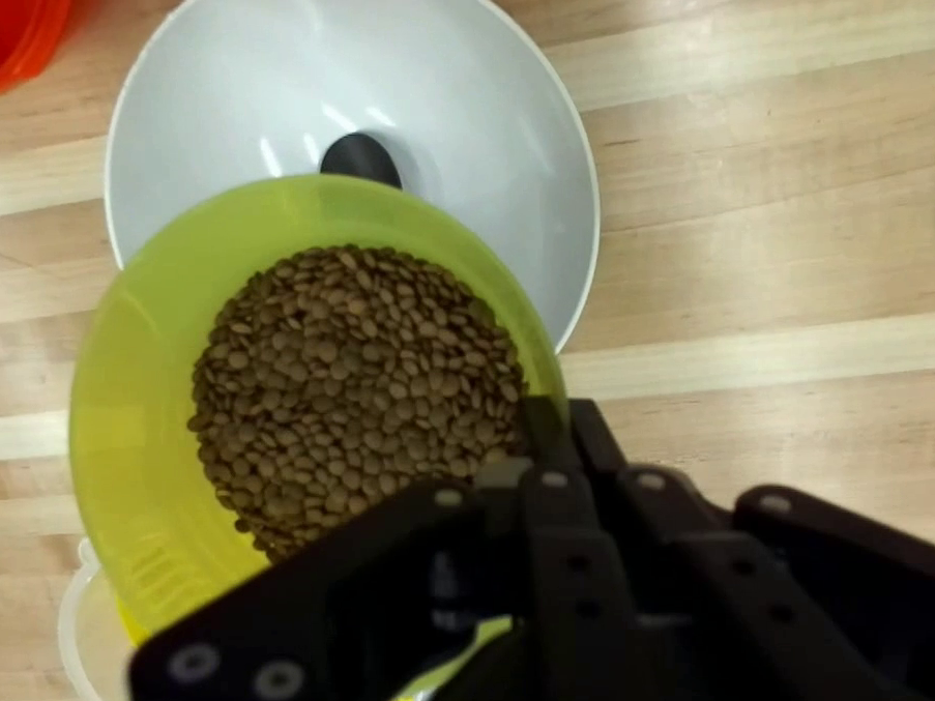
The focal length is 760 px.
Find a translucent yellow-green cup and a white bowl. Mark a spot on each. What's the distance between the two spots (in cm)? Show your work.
Translucent yellow-green cup: at (171, 547), depth ≈ 20.0 cm
White bowl: at (263, 76), depth ≈ 28.6 cm
Offset in the image plane ≈ 15.8 cm
Depth offset = 28.6 - 20.0 = 8.6 cm
Straight-line distance = √(offset in the image plane² + depth offset²) = √(15.8² + 8.6²) = 18.0 cm
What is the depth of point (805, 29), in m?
0.286
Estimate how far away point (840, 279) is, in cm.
32.1
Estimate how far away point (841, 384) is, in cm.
34.0
